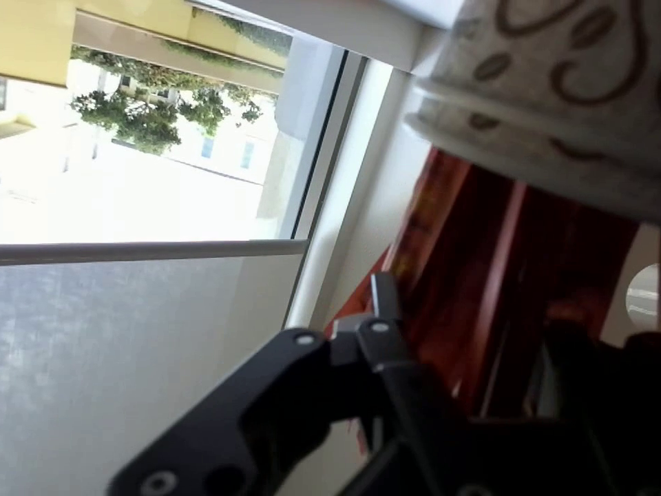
[request] Estimate the camera's range to the point at column 189, row 132.
Options: 1.72 m | 1.22 m | 3.42 m | 2.42 m
[reply] 1.22 m
[request] Estimate the camera's range to the point at column 270, row 65.
Options: 0.77 m | 1.28 m
[reply] 1.28 m
[request] Estimate the camera's range to the point at column 164, row 247.
Options: 1.02 m | 2.09 m
[reply] 1.02 m
[request] Estimate the camera's range to the point at column 195, row 322.
Options: 2.53 m | 0.54 m | 1.17 m
[reply] 1.17 m
[request] Estimate the camera's range to the point at column 261, row 132.
Options: 1.34 m | 0.52 m | 0.84 m | 0.32 m
[reply] 1.34 m
